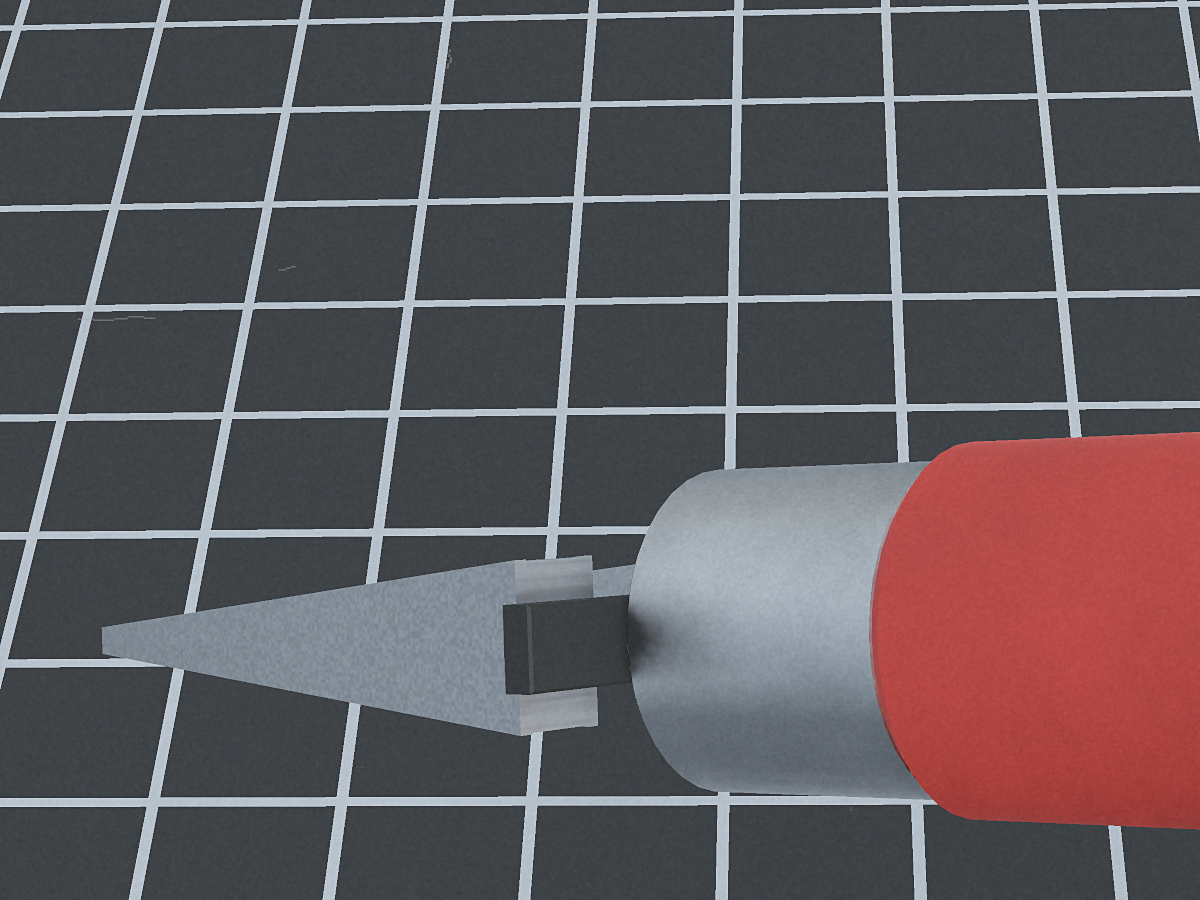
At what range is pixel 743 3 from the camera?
112.1cm

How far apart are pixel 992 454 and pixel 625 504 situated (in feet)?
1.452

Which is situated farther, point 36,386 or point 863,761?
point 36,386

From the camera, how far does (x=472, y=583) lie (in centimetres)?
51.7

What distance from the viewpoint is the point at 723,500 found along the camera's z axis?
524 mm

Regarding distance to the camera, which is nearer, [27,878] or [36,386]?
[27,878]

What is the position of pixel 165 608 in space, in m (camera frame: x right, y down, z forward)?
(-0.128, 0.047, 0.915)

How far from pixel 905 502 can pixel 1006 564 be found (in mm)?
25

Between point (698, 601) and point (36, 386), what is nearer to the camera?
point (698, 601)

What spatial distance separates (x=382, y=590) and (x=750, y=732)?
6.9 cm

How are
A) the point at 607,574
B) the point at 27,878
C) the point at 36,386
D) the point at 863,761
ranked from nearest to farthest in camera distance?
the point at 863,761, the point at 607,574, the point at 27,878, the point at 36,386

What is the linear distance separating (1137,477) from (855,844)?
0.377 meters

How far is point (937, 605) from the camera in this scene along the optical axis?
18.97 inches

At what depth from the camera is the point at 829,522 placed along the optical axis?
506 millimetres

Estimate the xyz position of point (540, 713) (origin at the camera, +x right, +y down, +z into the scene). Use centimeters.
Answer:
(-1.0, 4.3, 51.4)

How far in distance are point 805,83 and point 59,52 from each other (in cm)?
26.9

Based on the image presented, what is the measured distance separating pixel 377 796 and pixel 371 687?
327 mm

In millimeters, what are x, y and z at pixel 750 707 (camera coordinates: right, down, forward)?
(25, 42, 510)

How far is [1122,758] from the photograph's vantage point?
468mm

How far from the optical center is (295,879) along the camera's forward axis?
2.750 feet

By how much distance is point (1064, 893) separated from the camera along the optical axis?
0.820 meters

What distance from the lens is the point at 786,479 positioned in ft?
1.716

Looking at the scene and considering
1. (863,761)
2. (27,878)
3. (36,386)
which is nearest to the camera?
(863,761)
